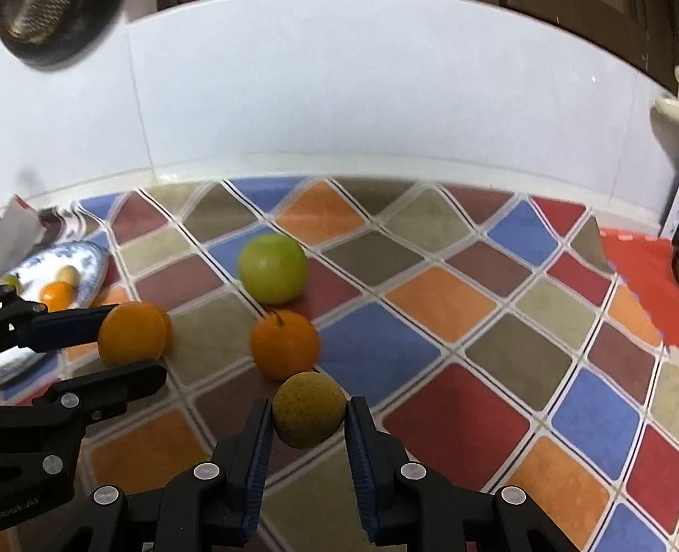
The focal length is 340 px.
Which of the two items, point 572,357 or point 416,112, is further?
point 416,112

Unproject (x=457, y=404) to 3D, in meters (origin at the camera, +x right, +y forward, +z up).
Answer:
(0.071, 0.181, -0.073)

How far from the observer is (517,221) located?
329 millimetres

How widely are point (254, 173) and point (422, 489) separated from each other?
13.45 inches

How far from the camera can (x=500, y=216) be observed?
331 mm

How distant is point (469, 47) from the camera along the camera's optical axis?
26.8 cm

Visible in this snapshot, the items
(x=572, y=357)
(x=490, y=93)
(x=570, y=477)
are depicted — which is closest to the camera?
(x=570, y=477)

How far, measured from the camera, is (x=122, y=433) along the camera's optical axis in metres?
0.154

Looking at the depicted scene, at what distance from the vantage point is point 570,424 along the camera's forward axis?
0.540 feet

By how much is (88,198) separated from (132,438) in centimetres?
34.0

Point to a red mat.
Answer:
(646, 289)

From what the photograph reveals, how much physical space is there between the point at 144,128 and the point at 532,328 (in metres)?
0.436

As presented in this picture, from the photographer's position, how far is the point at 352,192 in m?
0.334

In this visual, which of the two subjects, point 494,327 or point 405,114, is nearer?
point 494,327

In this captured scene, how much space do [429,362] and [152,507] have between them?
0.594ft

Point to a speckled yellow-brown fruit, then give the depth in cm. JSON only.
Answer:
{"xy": [308, 409], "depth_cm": 10.1}

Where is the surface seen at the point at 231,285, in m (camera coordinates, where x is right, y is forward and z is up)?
(-0.087, 0.264, -0.007)

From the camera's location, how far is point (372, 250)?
30.6 cm

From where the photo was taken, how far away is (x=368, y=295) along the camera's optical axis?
0.257m
